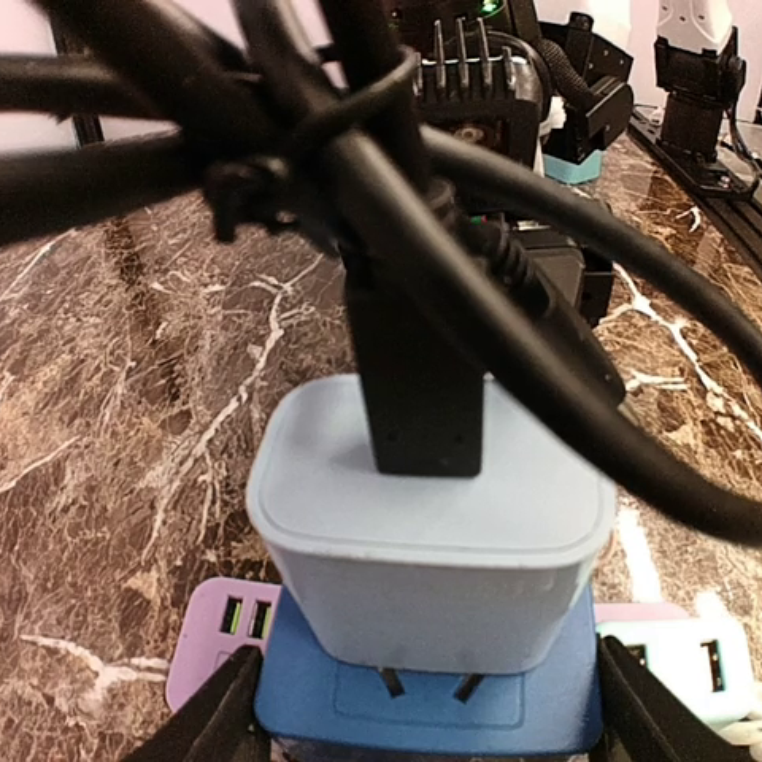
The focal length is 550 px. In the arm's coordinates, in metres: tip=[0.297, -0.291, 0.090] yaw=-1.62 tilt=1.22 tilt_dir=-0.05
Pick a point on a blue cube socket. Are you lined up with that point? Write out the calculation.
Blue cube socket: pixel (329, 707)
Going straight down, the gripper lands at: (430, 671)
Offset right in the image ≈ -0.017 m
Offset up in the image ≈ -0.010 m
Image right, in the arm's axes = (cos(yaw), sin(yaw)) = (cos(-1.62), sin(-1.62)) = (-0.049, -0.999)
Image up, in the arm's axes = (-sin(yaw), cos(yaw)) = (0.999, -0.049)
Move = offset right · image right + offset up · image up = -0.017 · (-0.049, -0.999) + (-0.010) · (0.999, -0.049) = (-0.009, 0.017) m
Target = tip + move = (0.297, -0.291) + (-0.009, 0.017) = (0.288, -0.274) m
Distance to move = √((-0.009)² + 0.017²) = 0.019 m
Lined up (within 0.02 m)? 0.019 < 0.02, so yes
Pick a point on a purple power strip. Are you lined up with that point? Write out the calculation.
Purple power strip: pixel (230, 611)
Going straight down, the gripper lands at: (430, 671)
Offset right in the image ≈ -0.060 m
Offset up in the image ≈ 0.031 m
Image right, in the arm's axes = (cos(yaw), sin(yaw)) = (cos(-1.62), sin(-1.62)) = (-0.049, -0.999)
Image up, in the arm's axes = (-sin(yaw), cos(yaw)) = (0.999, -0.049)
Move = offset right · image right + offset up · image up = -0.060 · (-0.049, -0.999) + 0.031 · (0.999, -0.049) = (0.034, 0.058) m
Target = tip + move = (0.297, -0.291) + (0.034, 0.058) = (0.331, -0.233) m
Distance to move = √(0.034² + 0.058²) = 0.067 m
Lined up (within 0.02 m)? 0.067 ≥ 0.02, so no
